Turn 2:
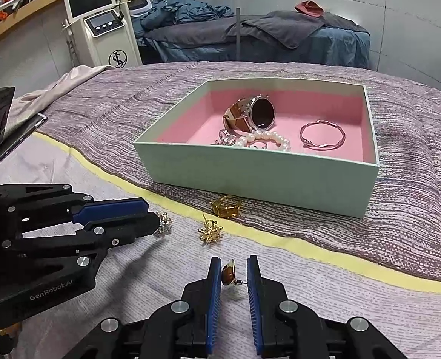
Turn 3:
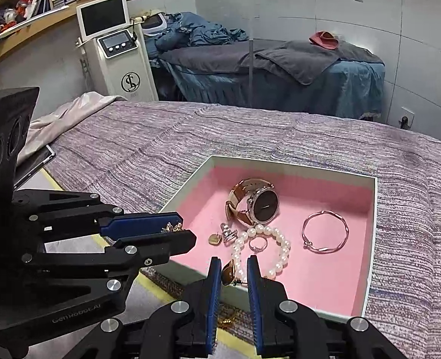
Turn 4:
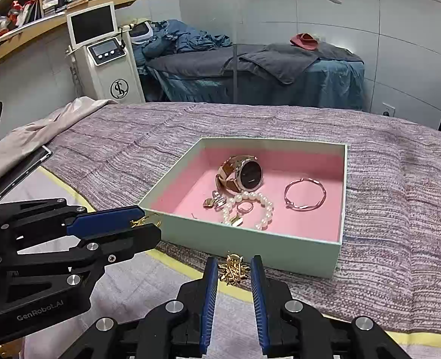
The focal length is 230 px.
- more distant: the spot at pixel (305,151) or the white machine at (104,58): white machine at (104,58)
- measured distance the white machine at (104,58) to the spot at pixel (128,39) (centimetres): 22
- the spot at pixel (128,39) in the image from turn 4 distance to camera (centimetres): 127
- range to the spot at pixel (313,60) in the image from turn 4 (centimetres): 76
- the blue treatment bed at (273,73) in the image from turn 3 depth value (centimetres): 80
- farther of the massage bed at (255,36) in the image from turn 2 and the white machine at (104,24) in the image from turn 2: white machine
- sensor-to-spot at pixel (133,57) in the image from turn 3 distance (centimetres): 129
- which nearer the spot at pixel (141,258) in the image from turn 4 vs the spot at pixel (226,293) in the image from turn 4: spot at pixel (226,293) in the image from turn 4
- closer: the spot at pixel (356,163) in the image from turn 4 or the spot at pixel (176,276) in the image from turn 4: spot at pixel (176,276) in the image from turn 4
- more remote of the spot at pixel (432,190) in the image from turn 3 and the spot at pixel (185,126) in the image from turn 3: spot at pixel (185,126) in the image from turn 3
